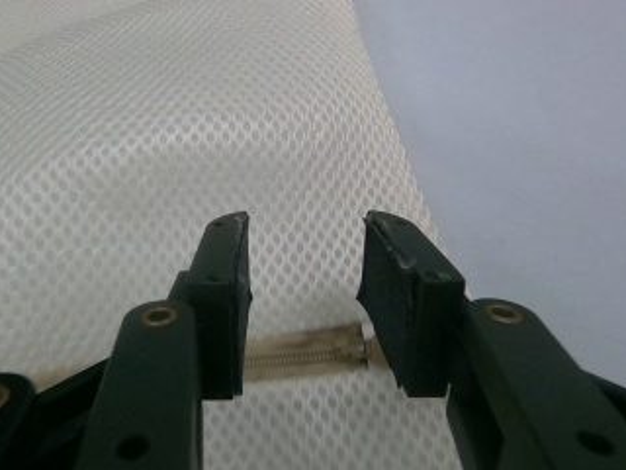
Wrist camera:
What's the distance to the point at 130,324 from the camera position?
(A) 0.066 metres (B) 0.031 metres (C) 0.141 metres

(A) 0.066 metres

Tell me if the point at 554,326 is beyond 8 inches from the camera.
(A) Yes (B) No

(B) No

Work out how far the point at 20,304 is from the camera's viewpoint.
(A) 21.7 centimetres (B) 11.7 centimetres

(B) 11.7 centimetres

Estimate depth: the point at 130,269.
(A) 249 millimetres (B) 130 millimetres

(B) 130 millimetres

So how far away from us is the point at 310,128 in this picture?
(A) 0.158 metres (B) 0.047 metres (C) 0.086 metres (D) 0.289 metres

(A) 0.158 metres

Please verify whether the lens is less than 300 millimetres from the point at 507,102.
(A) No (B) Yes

(B) Yes

